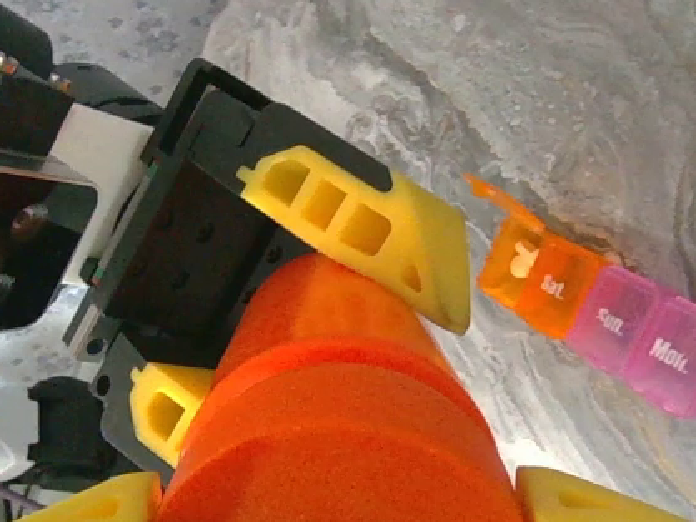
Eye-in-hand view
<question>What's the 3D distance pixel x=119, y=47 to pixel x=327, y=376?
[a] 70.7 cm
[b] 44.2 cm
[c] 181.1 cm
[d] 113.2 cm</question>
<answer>[a]</answer>
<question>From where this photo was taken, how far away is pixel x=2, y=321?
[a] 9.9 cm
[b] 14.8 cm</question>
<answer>[b]</answer>
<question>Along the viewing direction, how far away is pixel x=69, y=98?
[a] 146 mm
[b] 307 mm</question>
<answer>[a]</answer>
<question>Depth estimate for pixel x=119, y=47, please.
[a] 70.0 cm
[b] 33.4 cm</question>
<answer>[a]</answer>
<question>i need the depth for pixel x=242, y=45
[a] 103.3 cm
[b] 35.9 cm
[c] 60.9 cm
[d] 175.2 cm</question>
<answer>[c]</answer>
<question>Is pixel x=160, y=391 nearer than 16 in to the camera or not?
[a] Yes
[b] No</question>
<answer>[a]</answer>
